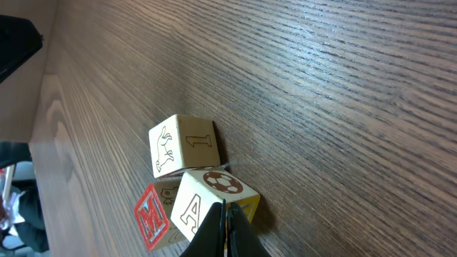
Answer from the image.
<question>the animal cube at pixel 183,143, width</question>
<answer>approximately 38 mm</answer>
